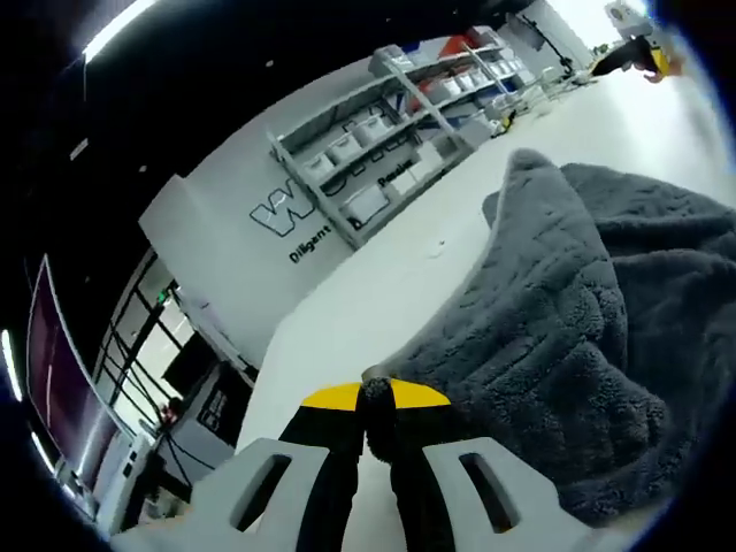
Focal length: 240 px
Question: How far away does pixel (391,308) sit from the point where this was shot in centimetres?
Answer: 33cm.

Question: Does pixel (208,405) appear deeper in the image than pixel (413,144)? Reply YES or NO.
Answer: NO.

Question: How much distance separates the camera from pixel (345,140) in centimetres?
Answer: 203cm.

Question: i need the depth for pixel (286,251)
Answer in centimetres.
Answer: 247cm.

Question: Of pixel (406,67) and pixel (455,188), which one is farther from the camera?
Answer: Pixel (406,67).

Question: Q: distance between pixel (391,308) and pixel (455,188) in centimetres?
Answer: 50cm.

